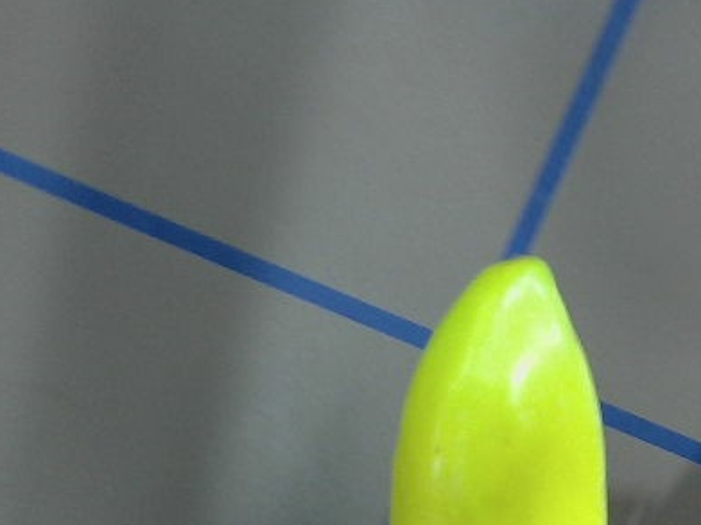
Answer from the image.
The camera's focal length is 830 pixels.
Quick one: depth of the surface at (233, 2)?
35.1 centimeters
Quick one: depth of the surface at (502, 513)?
13.4 centimeters
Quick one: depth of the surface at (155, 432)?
39.6 centimeters
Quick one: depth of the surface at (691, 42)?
33.9 centimeters
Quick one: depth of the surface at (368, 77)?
35.4 centimeters
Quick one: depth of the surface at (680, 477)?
38.1 centimeters
